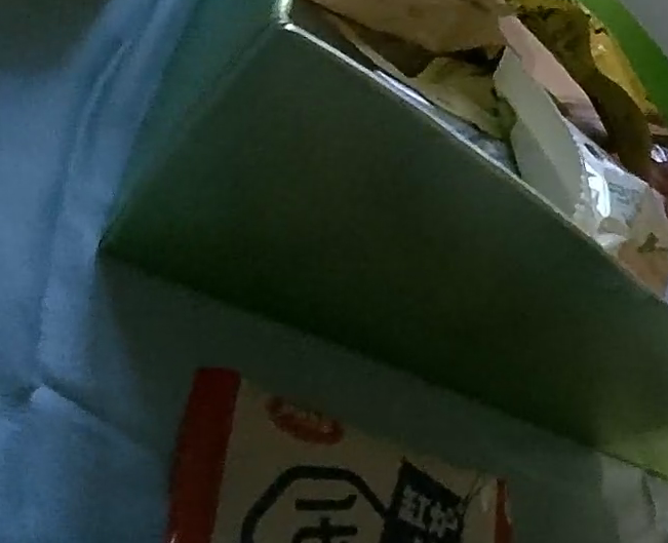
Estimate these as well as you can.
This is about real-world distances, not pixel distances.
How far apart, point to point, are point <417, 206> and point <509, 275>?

2.9 cm.

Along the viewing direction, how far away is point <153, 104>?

14.8 cm.

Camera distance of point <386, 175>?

11.0 cm.

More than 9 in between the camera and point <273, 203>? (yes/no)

No.

